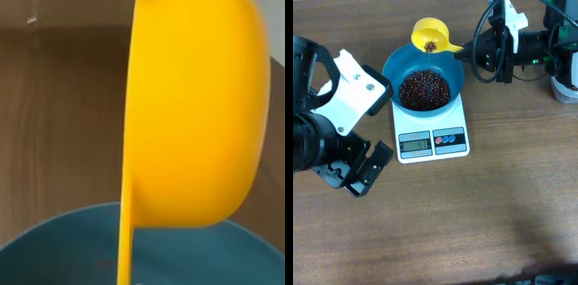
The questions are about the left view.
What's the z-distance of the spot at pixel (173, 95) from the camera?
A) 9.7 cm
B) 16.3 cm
A
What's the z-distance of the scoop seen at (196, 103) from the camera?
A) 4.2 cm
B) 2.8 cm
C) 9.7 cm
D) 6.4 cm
C
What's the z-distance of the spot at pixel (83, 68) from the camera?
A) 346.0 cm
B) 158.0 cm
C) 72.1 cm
C
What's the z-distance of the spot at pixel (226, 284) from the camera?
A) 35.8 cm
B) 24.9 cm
B
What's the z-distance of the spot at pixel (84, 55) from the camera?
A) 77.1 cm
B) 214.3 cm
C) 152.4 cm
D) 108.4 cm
A
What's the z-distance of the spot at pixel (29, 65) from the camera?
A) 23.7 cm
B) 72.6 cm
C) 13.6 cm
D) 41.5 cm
B
